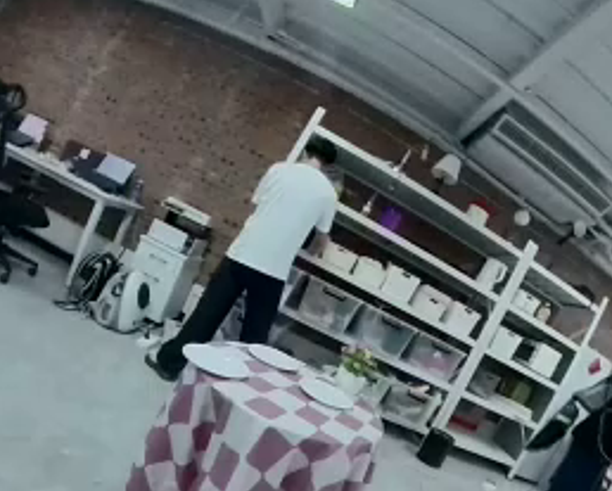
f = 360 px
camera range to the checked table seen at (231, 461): 0.60 m
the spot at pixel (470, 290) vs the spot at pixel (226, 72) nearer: the spot at pixel (470, 290)
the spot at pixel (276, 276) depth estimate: 2.07 m
